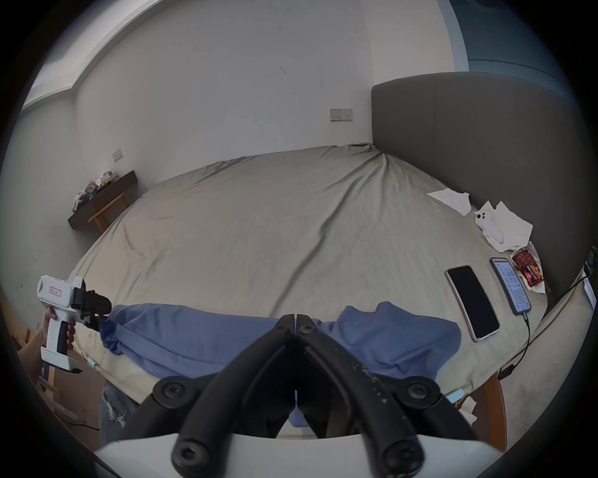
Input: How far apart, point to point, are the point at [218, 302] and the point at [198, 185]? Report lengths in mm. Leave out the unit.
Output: 866
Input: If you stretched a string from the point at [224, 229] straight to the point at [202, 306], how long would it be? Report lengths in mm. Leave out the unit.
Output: 249
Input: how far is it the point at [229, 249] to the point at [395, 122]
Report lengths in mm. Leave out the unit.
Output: 1113
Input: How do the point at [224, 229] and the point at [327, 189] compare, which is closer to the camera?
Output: point at [224, 229]
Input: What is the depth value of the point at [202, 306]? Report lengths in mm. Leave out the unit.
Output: 282
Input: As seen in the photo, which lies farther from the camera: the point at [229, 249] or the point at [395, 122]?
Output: point at [395, 122]
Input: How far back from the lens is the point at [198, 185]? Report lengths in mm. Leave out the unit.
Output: 893
